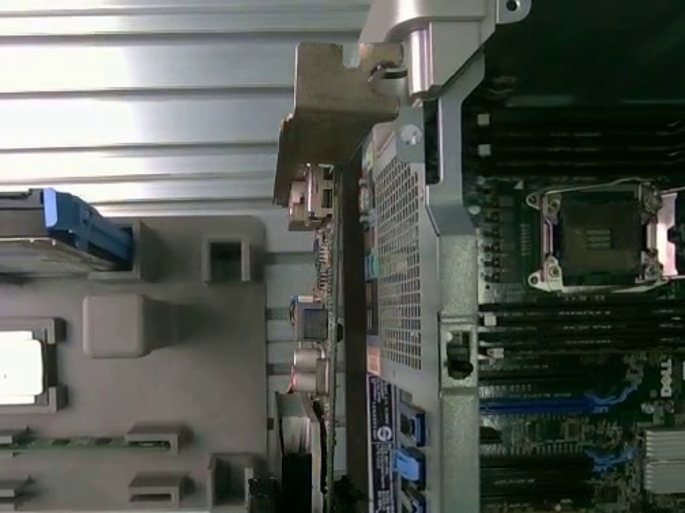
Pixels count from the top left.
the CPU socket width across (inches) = 3.3
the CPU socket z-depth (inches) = 14.6
